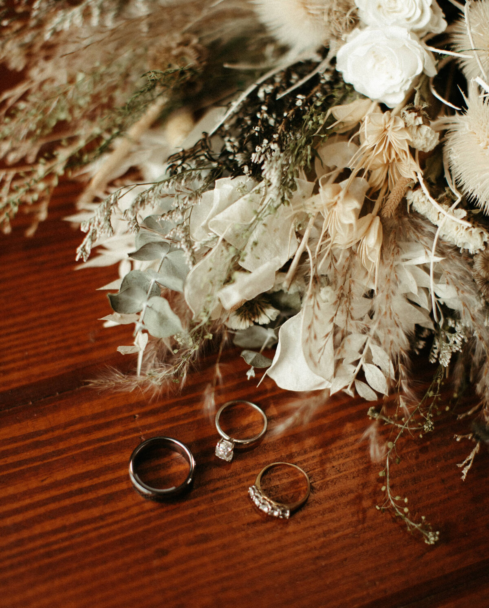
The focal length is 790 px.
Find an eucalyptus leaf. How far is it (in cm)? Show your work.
Pixel: (255, 337)
Endpoints: (233, 339), (276, 336)
Span in pixels = √((276 − 233)² + (339 − 336)²) = 43 px
Physical span ≈ 1.9 cm
Distance = focal length × physical span ÷ span in pixels = 790 × 1.9 ÷ 43 = 34.9 cm
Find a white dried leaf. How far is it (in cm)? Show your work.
Pixel: (293, 360)
Endpoints: (285, 322), (300, 390)
Span in pixels = √((300 − 285)² + (390 − 322)²) = 70 px
Physical span ≈ 2.8 cm
Distance = focal length × physical span ÷ span in pixels = 790 × 2.8 ÷ 70 = 31.6 cm
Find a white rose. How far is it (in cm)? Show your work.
Pixel: (384, 62)
Endpoints: (336, 59), (435, 67)
Span in pixels = √((435 − 336)² + (67 − 59)²) = 99 px
Physical span ≈ 3.7 cm
Distance = focal length × physical span ÷ span in pixels = 790 × 3.7 ÷ 99 = 29.5 cm
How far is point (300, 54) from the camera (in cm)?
33.7
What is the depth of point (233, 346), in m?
0.348
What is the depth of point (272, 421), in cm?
32.3
